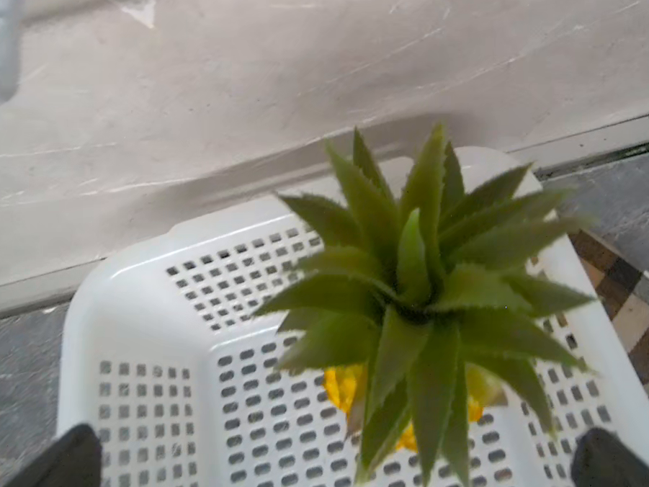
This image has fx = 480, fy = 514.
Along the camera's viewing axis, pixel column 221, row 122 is 29cm out.
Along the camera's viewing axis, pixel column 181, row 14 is 21cm out.
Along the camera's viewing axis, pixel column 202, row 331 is 34cm out.
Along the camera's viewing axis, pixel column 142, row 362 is 30cm out.
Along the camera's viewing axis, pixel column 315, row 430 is 33cm out.
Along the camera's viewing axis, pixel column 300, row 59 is 25cm out.
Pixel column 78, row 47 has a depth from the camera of 22cm.
